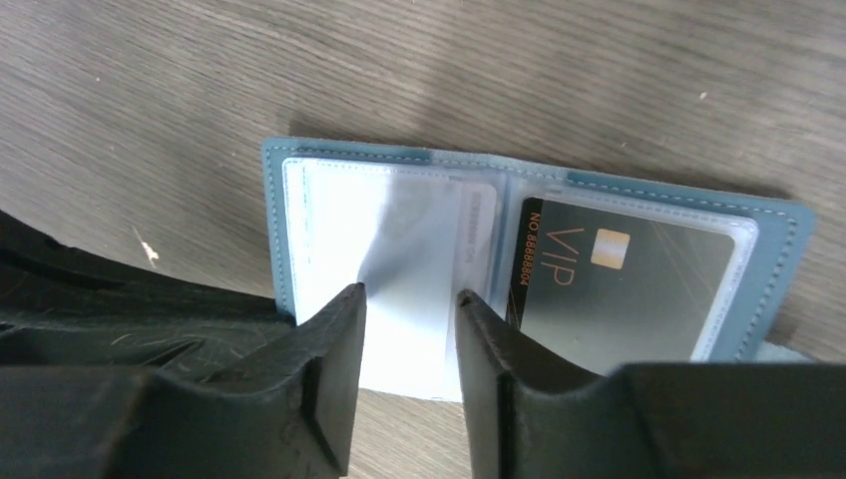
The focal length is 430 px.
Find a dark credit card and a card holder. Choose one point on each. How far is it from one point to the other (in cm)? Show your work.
Dark credit card: pixel (618, 273), depth ≈ 13.0 cm
Card holder: pixel (395, 217), depth ≈ 14.2 cm
Offset across the image ≈ 7.0 cm
Depth offset = 14.2 − 13.0 = 1.2 cm
Distance = √(offset across the image² + depth offset²) = √(7.0² + 1.2²) = 7.1 cm
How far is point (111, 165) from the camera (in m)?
0.20
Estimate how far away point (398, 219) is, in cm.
14.2
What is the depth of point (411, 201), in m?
0.14
